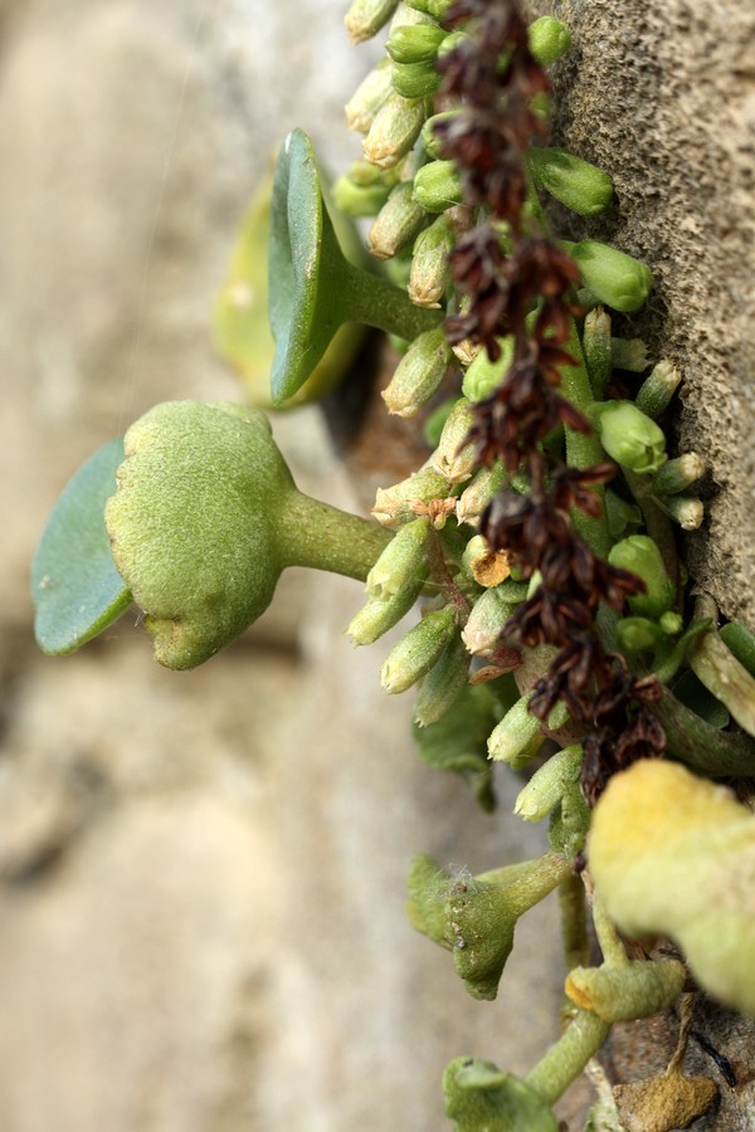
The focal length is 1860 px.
Please tell me the depth of the round green leaf at column 79, row 560 as seen from the camera. Answer in a sentence.
=> The distance between the camera and the round green leaf at column 79, row 560 comes out to 194 mm.
If you measured straight from the spot at pixel column 234, row 296 to the round green leaf at column 79, row 560 with a ruler, what would you get? Answer in a sentence.
=> The estimated distance from the round green leaf at column 79, row 560 to the spot at pixel column 234, row 296 is 68 mm.
The spot at pixel column 428, row 232 or the spot at pixel column 739, row 938, farther from camera? Answer in a sentence.
=> In terms of distance to the camera, between the spot at pixel column 428, row 232 and the spot at pixel column 739, row 938 the larger belongs to the spot at pixel column 428, row 232.
So how far away from us is the spot at pixel column 633, row 149 in this picture? Answer in a sentence.
=> The spot at pixel column 633, row 149 has a depth from the camera of 162 mm.
Is the spot at pixel column 234, row 296 less than 600 mm away from where the picture was taken?
=> yes
Work out how far the spot at pixel column 428, row 232 is from the spot at pixel column 633, row 149. Answer in a sentence.
=> The segment joining the spot at pixel column 428, row 232 and the spot at pixel column 633, row 149 has a length of 21 mm.
